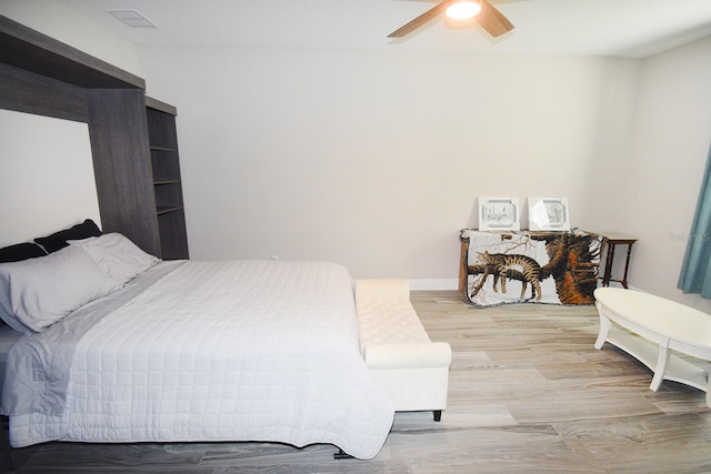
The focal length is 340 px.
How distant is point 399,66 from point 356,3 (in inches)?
44.7

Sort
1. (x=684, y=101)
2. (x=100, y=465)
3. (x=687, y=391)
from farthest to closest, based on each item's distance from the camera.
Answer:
(x=684, y=101), (x=687, y=391), (x=100, y=465)

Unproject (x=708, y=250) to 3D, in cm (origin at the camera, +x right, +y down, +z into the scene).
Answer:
(302, 11, 292)

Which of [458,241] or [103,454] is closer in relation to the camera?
[103,454]

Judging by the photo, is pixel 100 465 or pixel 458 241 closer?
pixel 100 465

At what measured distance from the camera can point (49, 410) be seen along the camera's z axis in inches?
61.3

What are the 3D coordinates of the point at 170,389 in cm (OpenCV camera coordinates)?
(-85, 70, 156)

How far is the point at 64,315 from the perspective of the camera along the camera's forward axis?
1765 millimetres

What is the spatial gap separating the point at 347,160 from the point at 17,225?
2.64 metres

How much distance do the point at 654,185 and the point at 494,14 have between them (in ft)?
9.71

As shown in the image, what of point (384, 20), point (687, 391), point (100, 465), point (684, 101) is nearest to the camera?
point (100, 465)

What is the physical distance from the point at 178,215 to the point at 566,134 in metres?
4.28

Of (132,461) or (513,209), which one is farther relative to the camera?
(513,209)

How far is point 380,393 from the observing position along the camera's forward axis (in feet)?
5.34

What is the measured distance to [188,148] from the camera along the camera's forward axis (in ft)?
11.6

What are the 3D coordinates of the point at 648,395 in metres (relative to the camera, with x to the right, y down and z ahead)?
(1.86, 1.01, 2.16)

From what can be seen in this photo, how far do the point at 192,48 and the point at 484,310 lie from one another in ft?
12.8

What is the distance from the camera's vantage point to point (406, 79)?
138 inches

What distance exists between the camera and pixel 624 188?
388 centimetres

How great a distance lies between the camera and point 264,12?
2.60 metres

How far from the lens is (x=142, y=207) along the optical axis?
2875mm

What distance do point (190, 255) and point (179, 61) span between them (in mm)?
1987

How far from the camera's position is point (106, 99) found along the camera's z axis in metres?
2.71
